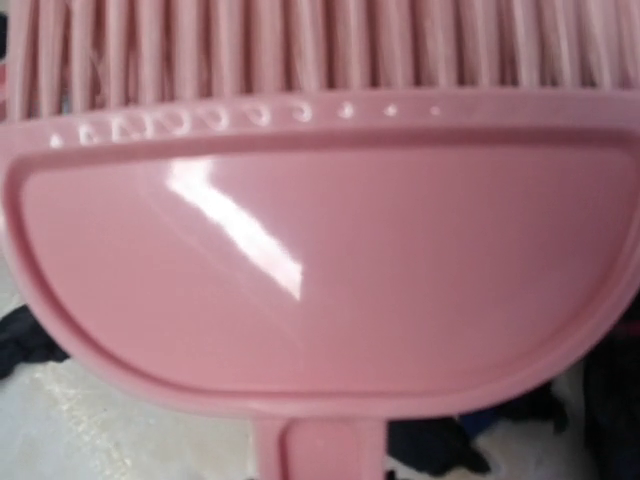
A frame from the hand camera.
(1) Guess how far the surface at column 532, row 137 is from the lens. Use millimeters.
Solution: Estimated at 73 mm.
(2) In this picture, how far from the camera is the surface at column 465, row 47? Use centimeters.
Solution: Close to 7.5 cm.
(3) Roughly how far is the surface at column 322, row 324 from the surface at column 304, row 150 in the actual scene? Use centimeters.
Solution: Roughly 2.7 cm in a straight line.
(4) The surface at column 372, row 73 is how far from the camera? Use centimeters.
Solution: That's 7.7 cm.
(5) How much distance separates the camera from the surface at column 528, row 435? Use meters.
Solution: About 0.208 m from the camera.
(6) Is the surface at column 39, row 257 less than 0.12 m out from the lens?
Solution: Yes.
